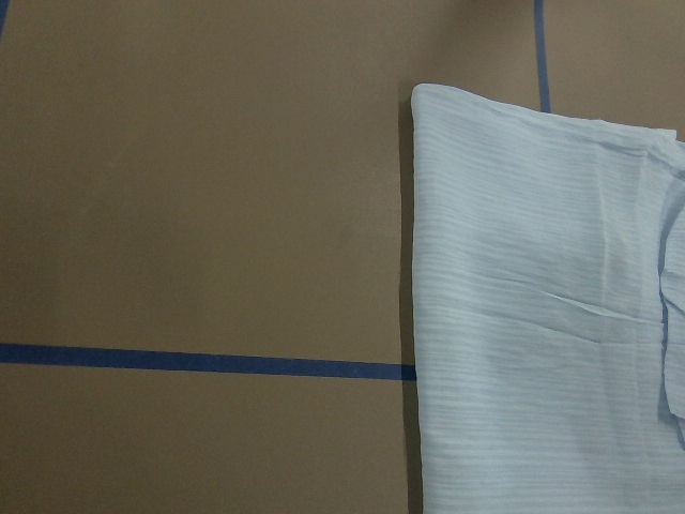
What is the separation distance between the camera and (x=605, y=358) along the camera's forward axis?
1.215ft

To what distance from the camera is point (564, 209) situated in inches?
15.58

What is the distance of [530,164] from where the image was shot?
0.40 m

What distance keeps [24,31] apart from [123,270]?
0.517 feet

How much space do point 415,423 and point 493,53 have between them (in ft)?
0.99

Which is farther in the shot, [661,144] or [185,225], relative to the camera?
[661,144]

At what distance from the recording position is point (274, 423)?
28.6cm

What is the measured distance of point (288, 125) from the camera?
335 mm

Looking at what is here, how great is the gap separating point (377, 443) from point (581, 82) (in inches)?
13.88

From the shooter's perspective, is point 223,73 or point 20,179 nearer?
point 20,179

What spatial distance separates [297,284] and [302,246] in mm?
25

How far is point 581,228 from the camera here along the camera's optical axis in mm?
396

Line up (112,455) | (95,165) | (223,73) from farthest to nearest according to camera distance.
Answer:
1. (223,73)
2. (95,165)
3. (112,455)

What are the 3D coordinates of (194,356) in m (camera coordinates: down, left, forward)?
(0.054, 0.084, 0.282)

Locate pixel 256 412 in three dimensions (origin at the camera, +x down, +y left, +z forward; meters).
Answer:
(0.087, 0.050, 0.285)

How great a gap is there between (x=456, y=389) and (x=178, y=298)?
0.605 feet

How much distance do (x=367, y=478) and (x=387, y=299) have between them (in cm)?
11.0

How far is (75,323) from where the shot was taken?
0.27 meters

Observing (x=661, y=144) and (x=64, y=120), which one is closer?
(x=64, y=120)

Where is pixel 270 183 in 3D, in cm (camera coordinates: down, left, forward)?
(-4.9, 4.7, 32.1)

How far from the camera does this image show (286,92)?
341mm

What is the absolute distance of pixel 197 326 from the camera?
0.29 metres

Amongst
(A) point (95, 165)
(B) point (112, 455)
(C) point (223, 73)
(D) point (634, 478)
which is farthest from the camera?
(D) point (634, 478)
